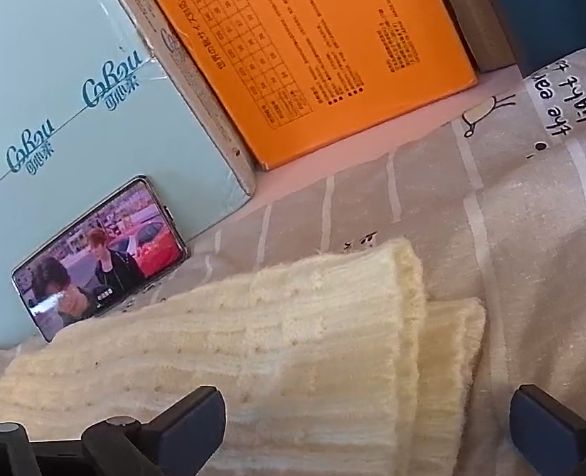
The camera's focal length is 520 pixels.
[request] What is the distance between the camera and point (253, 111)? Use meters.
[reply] 0.431 m from the camera.
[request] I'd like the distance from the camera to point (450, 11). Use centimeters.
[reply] Looks like 34.9 cm.
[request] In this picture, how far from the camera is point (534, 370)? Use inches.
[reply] I'd say 5.8 in.
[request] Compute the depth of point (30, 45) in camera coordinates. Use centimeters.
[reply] Roughly 34.7 cm from the viewpoint.
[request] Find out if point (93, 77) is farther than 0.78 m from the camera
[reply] No.
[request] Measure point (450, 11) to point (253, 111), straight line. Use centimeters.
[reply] Roughly 17.7 cm.
